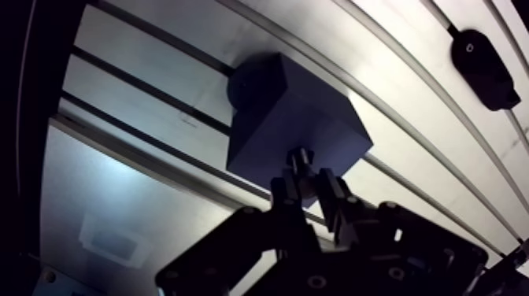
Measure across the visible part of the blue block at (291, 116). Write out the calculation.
Real span ≈ 9.6 cm
Edge pixels: (231, 128), (352, 106)
Span in the image = √((352 − 231)² + (128 − 106)²) = 123 px
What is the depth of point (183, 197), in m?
0.311
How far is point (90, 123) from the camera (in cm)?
27.1
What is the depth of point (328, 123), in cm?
18.6
